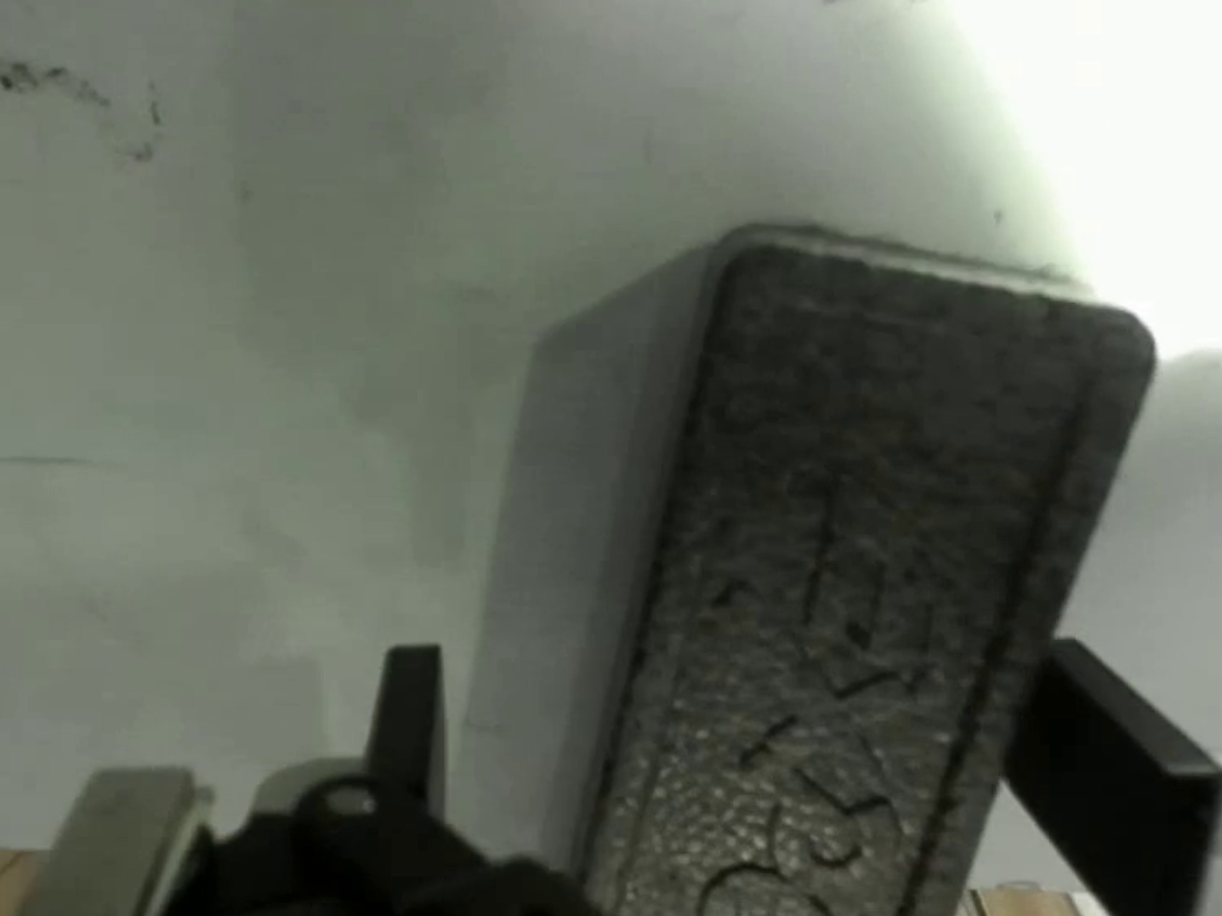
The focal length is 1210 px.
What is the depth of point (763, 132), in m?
0.16
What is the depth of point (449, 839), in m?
0.11
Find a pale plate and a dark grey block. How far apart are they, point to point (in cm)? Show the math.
Pale plate: pixel (127, 362), depth ≈ 18.6 cm
Dark grey block: pixel (869, 525), depth ≈ 14.8 cm
Difference in the image plane ≈ 10.7 cm
Depth difference = 18.6 - 14.8 = 3.8 cm
Distance = √(difference in the image plane² + depth difference²) = √(10.7² + 3.8²) = 11.4 cm
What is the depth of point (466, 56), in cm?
16.5
